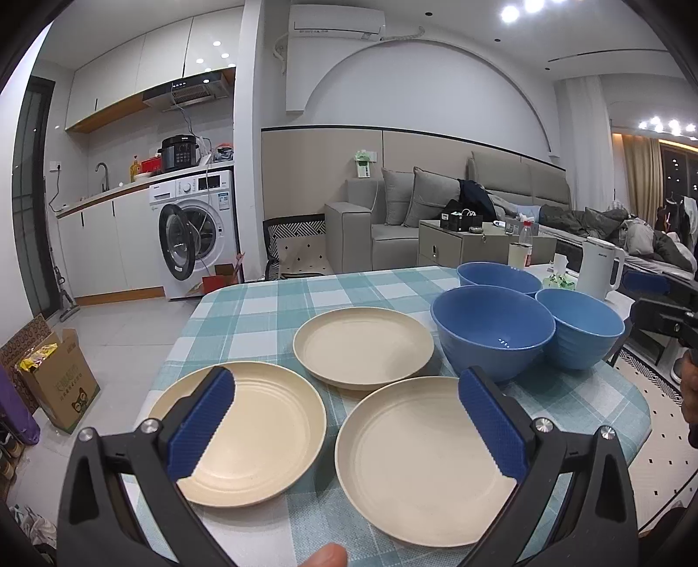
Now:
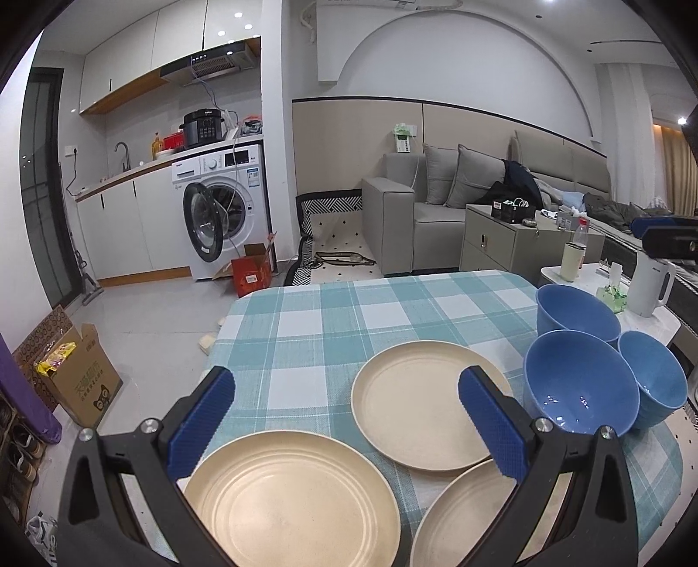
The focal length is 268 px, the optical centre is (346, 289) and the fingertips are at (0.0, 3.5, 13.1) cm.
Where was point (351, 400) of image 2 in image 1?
[293, 345]
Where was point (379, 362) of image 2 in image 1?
[320, 322]
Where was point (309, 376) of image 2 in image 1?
[263, 336]
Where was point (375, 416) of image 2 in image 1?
[315, 357]
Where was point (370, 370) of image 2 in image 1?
[312, 326]
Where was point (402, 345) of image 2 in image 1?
[340, 310]
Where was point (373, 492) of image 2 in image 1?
[304, 400]
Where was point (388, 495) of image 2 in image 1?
[317, 401]
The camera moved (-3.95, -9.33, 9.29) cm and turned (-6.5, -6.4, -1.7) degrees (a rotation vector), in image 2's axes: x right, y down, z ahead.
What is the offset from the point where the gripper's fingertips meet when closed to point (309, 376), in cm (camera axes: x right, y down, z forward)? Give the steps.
Same point in image 1: (263, 336)
Lens distortion: small
With the camera's turn undone = (263, 336) rotated by (6.5, 6.4, 1.7) degrees = (295, 302)
Disparity in y = 302 - 376 = -74 px
Pixels from centre = 302 - 289 = 13 px
Depth = (focal length · move down - pixels from centre · move ahead) / disparity = (268 · (-9.33) - 13 · 9.29) / (-74) = (-2500.44 - 120.77) / (-74) = -2621.21 / (-74) = 35.4 cm
Right of the camera ≈ -5.1 cm
Down from the camera ≈ 11.9 cm
Offset = (right, down, depth) - fingertips = (-5.1, 11.9, 35.4) - (0.0, 3.5, 13.1) = (-5.1, 8.4, 22.3) cm
Between the fingers? no
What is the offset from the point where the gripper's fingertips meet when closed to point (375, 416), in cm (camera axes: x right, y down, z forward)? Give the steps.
Same point in image 1: (315, 357)
Lens distortion: too large to triangulate
Estimated depth ≈ 28.2 cm
Right of the camera ≈ 3.3 cm
Down from the camera ≈ 14.5 cm
Offset = (right, down, depth) - fingertips = (3.3, 14.5, 28.2) - (0.0, 3.5, 13.1) = (3.3, 11.0, 15.1) cm
Between the fingers? no
